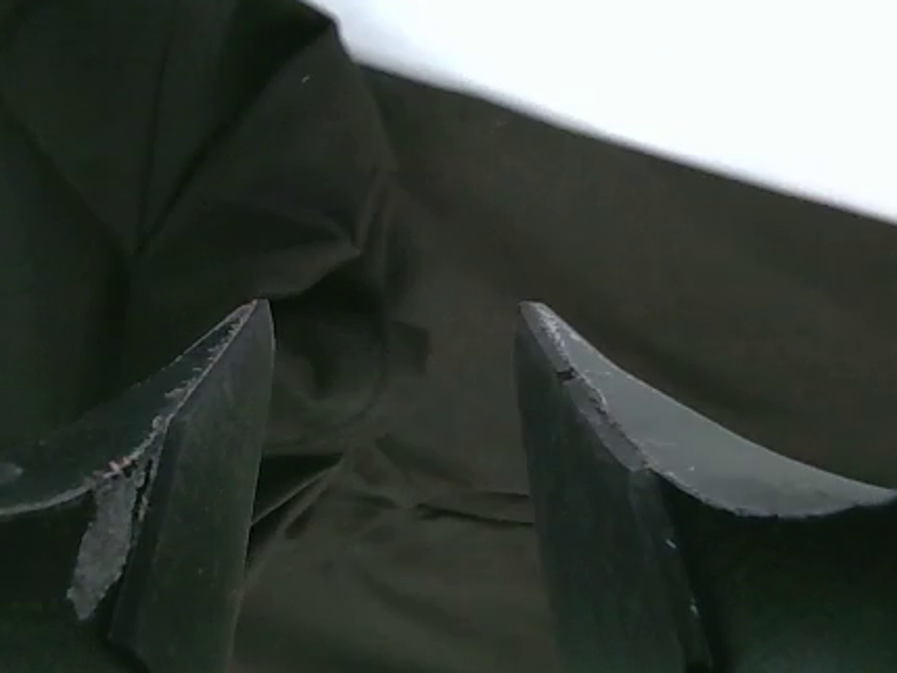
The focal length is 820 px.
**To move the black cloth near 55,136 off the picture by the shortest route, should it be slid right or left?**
Left

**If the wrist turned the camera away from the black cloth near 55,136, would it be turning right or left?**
Right

